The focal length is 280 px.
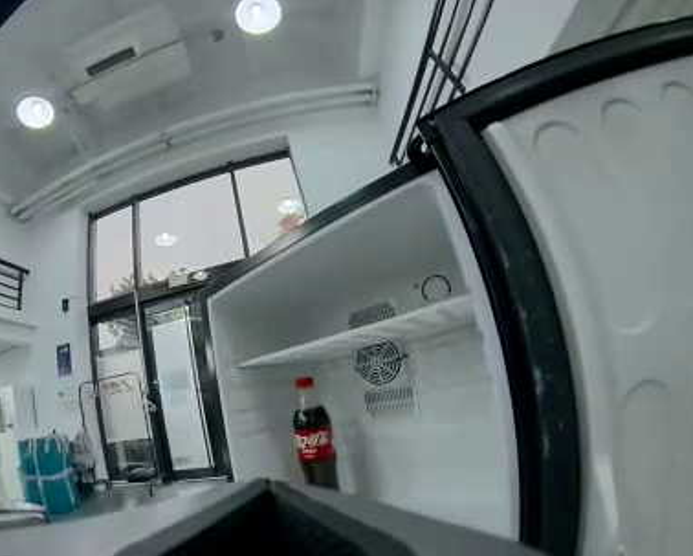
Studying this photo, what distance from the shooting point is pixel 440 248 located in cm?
38.9

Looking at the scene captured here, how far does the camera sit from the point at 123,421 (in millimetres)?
2627

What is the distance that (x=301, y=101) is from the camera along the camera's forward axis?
13.024 ft

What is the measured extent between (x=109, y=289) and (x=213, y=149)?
2650mm

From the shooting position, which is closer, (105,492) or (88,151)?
(105,492)

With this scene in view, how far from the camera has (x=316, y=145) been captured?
13.246 ft

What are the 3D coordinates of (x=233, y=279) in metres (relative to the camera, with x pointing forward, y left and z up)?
(0.397, 0.167, 0.002)

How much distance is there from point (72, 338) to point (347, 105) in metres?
5.392

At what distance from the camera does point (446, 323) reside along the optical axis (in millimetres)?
394

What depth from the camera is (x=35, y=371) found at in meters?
2.396

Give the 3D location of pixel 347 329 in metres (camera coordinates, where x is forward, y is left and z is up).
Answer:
(0.522, -0.003, -0.095)

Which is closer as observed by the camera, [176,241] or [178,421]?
[178,421]

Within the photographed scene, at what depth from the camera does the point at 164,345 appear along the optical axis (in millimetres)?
3051

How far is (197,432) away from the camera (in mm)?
2729

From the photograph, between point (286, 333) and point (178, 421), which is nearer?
point (286, 333)

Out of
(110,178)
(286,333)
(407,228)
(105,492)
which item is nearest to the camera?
(407,228)

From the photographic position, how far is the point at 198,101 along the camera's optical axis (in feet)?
11.927

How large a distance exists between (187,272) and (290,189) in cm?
187.8

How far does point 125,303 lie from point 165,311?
0.710 meters

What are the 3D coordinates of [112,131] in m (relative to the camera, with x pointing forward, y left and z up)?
(3.266, 3.338, 2.521)

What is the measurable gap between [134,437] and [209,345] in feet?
12.748

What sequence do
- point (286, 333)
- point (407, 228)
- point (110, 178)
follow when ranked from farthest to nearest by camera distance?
point (110, 178) → point (286, 333) → point (407, 228)

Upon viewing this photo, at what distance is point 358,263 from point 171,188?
469.0cm
